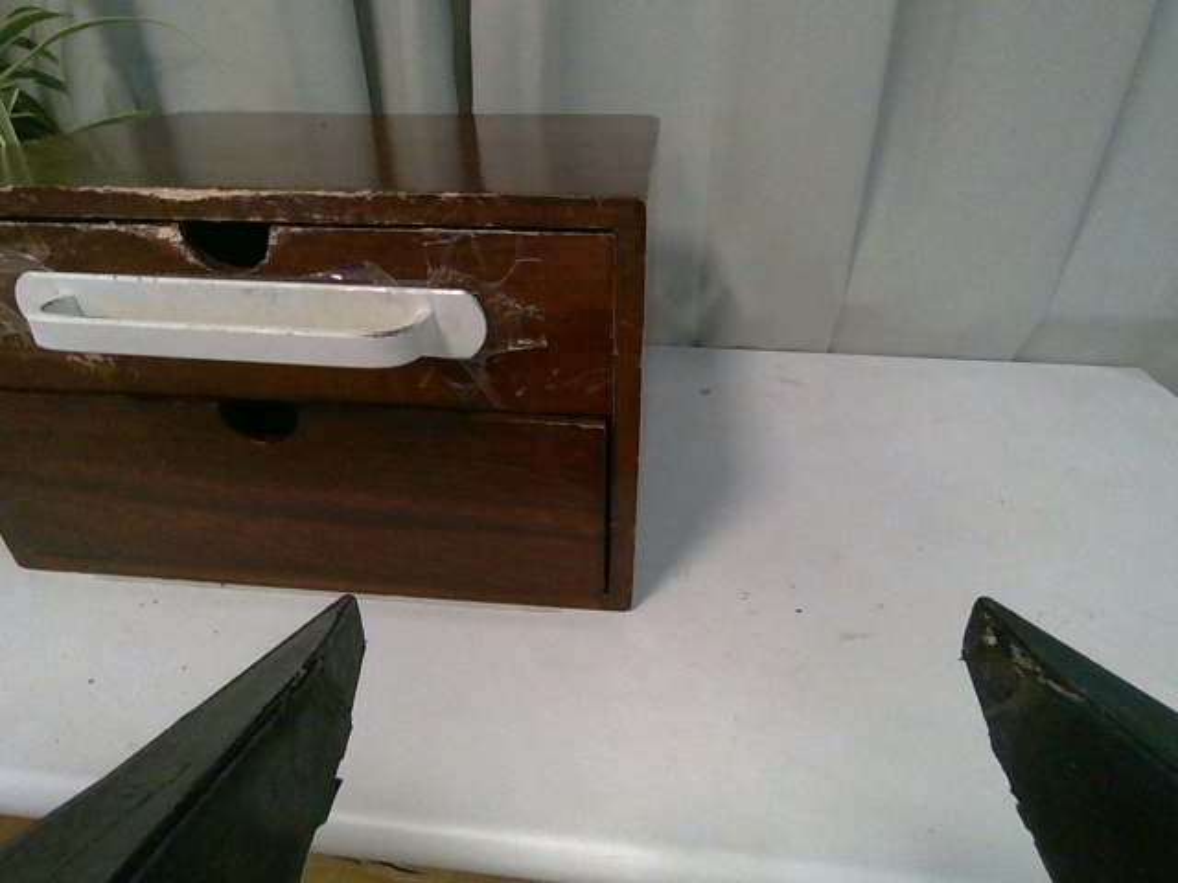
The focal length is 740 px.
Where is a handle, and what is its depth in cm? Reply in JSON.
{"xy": [251, 319], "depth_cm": 29.9}
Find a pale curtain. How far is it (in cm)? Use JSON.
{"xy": [886, 166], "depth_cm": 54.6}
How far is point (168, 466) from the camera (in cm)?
35.6
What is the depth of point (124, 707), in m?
0.332
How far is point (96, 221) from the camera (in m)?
0.299
